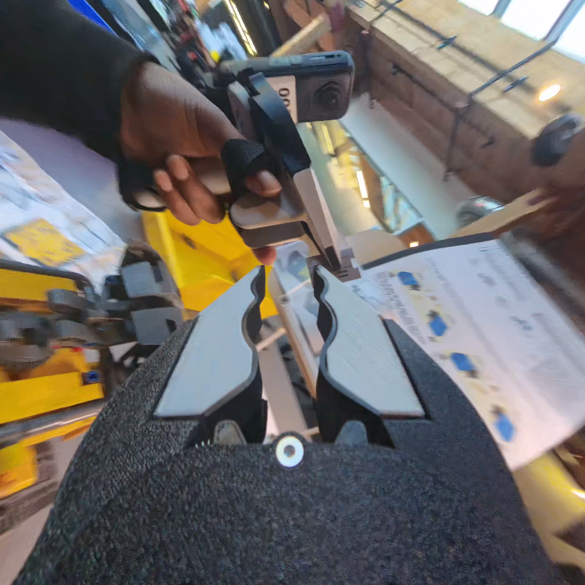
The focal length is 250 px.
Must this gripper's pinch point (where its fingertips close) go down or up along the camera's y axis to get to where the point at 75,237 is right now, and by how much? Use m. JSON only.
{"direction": "up", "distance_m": 0.051}

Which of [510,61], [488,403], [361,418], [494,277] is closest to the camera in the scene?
[361,418]

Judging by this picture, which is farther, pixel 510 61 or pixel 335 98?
pixel 510 61

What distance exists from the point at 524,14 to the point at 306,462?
526.0 centimetres

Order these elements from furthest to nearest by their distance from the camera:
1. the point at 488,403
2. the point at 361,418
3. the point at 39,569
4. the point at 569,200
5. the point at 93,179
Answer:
the point at 569,200 > the point at 93,179 > the point at 488,403 > the point at 361,418 > the point at 39,569

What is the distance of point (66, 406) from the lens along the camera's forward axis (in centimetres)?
11.5

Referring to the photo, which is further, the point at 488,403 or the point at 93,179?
the point at 93,179

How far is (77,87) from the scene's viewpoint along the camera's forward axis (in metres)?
0.151

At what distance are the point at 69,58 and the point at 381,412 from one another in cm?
24.4

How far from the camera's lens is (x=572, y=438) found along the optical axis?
3.015 meters

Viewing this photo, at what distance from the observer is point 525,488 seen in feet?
10.747

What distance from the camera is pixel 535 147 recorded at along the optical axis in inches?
84.46

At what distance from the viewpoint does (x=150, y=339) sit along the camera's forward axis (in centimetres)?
12.9

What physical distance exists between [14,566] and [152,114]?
291 mm

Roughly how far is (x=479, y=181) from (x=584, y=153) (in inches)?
84.27

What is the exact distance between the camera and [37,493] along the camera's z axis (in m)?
0.143

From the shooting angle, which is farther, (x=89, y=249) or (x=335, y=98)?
(x=89, y=249)

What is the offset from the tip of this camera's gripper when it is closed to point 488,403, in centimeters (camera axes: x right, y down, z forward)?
(24.0, 15.0, 14.8)

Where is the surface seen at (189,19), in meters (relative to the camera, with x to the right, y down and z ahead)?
(-1.974, -5.234, 4.698)

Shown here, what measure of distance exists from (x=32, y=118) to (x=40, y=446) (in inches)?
8.71

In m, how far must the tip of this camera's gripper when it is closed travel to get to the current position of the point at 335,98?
0.164

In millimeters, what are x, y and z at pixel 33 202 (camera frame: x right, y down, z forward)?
(-283, -98, 268)

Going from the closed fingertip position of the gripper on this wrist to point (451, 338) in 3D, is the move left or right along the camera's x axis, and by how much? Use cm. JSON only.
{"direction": "right", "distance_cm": 21.8}

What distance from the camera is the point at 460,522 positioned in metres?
0.042

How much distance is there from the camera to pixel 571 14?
2573 mm

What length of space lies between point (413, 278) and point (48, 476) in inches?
17.04

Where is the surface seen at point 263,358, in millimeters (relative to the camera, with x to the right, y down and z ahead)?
(-66, 149, 556)
